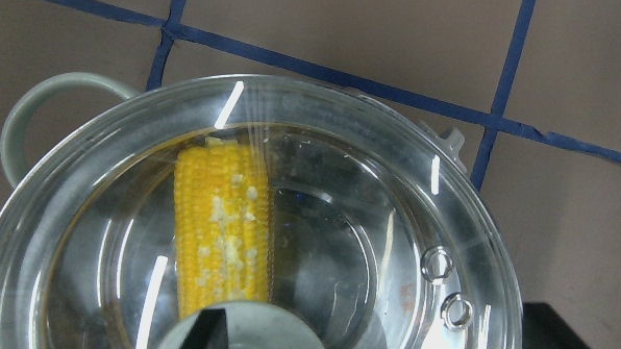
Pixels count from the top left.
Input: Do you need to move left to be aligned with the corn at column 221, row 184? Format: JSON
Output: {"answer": true}
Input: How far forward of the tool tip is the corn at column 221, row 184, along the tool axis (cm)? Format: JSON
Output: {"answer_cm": 7.2}
